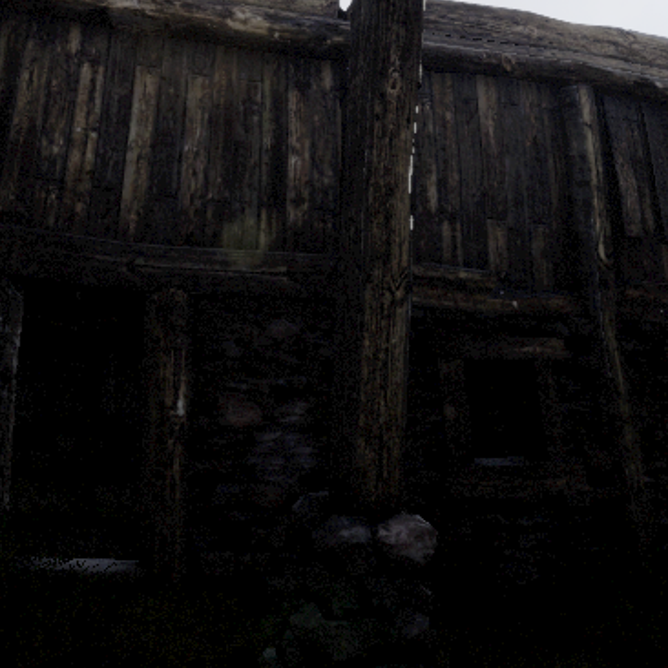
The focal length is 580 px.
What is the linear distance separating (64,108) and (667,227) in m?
6.00

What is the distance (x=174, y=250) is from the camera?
485 cm

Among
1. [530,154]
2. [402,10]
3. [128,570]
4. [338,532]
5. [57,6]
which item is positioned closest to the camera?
[338,532]

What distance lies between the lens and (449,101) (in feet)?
19.9

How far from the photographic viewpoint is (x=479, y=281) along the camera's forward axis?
18.7 feet

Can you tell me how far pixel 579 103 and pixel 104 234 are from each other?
16.2ft

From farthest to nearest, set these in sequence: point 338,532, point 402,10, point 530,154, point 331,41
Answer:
1. point 530,154
2. point 331,41
3. point 402,10
4. point 338,532

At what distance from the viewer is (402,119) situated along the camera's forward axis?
297 centimetres

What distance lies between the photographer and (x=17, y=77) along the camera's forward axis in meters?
4.77

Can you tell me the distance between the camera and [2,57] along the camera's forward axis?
4761 millimetres

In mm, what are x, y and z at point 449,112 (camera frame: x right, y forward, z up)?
(1108, 6019, 2209)

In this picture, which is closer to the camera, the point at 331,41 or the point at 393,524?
the point at 393,524

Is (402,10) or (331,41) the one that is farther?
(331,41)

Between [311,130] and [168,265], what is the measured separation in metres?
1.91

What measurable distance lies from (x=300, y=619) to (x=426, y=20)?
576 cm

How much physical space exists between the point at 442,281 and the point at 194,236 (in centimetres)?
231

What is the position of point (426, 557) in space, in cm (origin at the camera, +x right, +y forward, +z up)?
(41, 282, -105)

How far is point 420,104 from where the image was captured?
594cm

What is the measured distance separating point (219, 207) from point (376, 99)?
2504mm

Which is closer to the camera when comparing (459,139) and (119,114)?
(119,114)

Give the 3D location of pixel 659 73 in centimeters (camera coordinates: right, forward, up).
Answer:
(344, 679, 280)

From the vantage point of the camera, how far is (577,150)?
6269mm

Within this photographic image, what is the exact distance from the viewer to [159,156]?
5.02m
